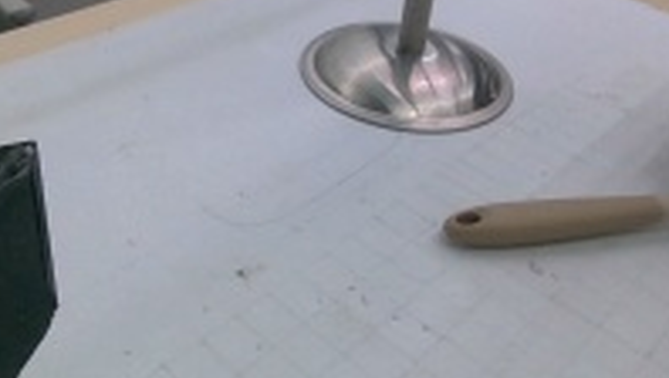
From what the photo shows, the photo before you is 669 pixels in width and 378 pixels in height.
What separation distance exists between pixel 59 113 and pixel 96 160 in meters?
0.054

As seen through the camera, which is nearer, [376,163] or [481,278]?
[481,278]

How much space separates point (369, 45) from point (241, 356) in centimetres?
28.9

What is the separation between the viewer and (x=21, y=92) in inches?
17.84

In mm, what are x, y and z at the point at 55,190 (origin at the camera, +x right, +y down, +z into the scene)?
(-147, 1, 386)

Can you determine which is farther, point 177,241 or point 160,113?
point 160,113

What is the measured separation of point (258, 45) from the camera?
0.529 meters

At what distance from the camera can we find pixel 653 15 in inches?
25.52

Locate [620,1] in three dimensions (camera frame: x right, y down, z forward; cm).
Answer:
(26.3, -17.3, 66.9)

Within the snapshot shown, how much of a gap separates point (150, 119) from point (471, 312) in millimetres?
224

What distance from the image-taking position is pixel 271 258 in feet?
1.191

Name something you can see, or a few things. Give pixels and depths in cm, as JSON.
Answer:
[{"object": "spoon", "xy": [572, 221], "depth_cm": 38.5}]

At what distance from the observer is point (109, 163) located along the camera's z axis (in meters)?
0.407

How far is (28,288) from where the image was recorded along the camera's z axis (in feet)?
0.276

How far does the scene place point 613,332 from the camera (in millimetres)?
347

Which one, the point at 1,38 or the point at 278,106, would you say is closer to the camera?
the point at 278,106

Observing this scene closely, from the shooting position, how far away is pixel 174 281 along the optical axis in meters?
0.344

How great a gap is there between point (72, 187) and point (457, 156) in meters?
0.221
